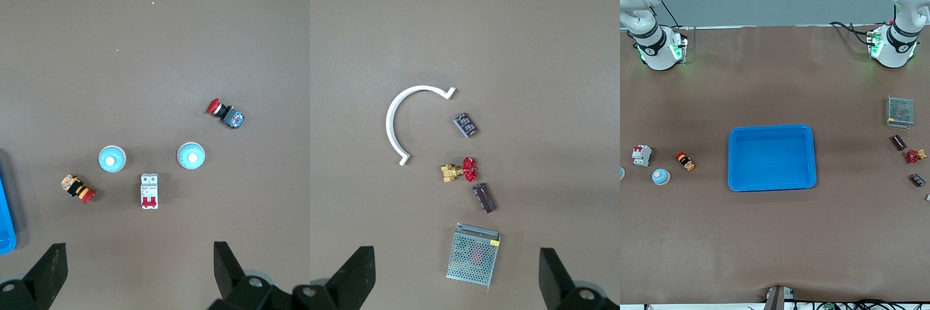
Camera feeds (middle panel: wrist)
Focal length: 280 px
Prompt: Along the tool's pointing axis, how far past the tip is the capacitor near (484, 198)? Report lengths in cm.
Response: 43.2 cm

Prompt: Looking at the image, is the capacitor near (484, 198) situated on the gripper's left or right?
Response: right

